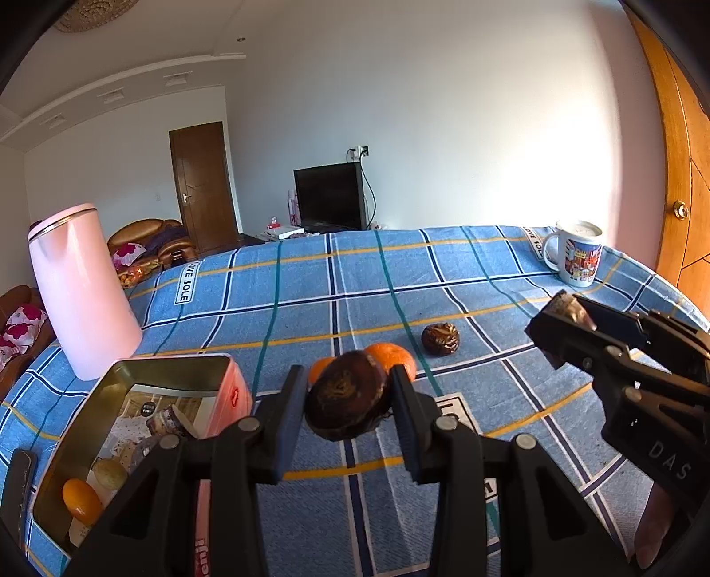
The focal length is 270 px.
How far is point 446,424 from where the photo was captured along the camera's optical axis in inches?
2.99

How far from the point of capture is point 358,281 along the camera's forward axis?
37.4cm

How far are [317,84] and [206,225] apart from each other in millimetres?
2984

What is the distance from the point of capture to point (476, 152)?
3.443ft

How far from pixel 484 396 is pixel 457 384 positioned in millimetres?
27

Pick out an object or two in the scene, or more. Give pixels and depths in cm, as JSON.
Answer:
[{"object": "dark wrinkled fruit", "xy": [346, 402], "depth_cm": 10.3}, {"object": "blue tablecloth", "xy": [510, 274], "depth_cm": 37.7}]

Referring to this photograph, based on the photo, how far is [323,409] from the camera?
104 mm

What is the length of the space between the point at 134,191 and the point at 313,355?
168.86 inches

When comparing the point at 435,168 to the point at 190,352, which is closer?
the point at 190,352

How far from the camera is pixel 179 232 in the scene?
2.92 metres

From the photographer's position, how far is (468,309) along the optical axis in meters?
0.31

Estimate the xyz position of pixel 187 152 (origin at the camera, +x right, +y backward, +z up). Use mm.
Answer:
(-2446, -3142, 2304)

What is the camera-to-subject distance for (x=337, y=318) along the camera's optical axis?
323mm

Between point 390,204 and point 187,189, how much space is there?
3439mm

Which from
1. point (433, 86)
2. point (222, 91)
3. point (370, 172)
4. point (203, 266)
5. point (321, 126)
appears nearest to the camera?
point (203, 266)

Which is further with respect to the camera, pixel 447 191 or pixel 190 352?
pixel 447 191

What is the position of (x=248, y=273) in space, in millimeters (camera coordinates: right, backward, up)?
(-147, -386, 46)

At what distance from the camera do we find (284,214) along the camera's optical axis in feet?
9.15
